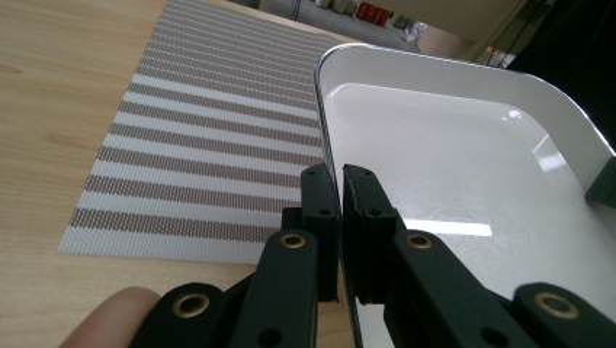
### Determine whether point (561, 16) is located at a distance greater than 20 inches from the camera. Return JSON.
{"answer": true}

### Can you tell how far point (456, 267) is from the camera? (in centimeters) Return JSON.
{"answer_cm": 6.2}

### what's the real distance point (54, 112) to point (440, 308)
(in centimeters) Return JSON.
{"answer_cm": 24.7}

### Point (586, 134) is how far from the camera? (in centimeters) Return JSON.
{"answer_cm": 16.5}

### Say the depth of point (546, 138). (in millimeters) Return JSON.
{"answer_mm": 182}

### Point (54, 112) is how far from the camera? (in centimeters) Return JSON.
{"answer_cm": 20.2}

